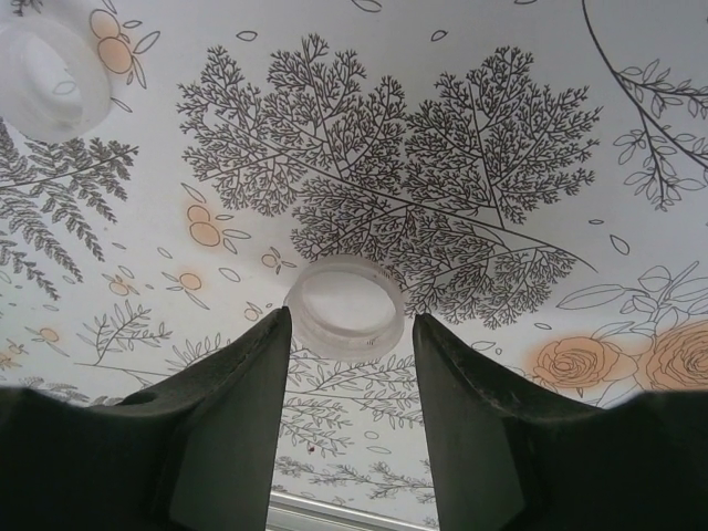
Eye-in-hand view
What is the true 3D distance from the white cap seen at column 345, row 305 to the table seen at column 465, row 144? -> Straight line: 6.9 centimetres.
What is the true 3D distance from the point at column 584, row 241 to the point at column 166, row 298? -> Straight line: 15.4 centimetres.
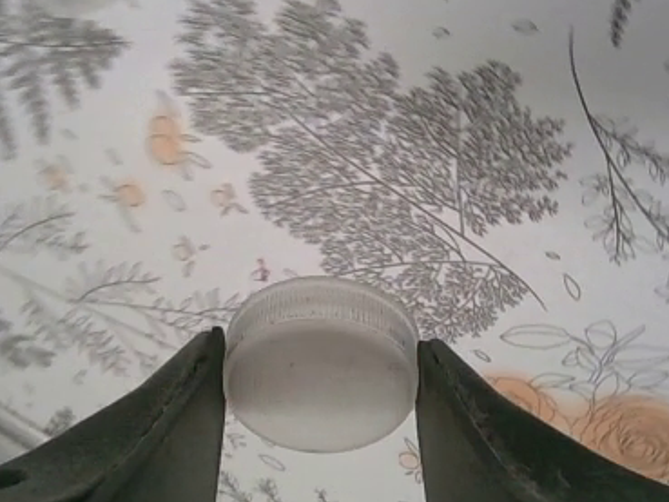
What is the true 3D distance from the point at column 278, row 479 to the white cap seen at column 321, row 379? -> Straight line: 16.3 centimetres.
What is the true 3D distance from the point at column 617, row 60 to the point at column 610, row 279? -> Straight line: 6.2 centimetres.
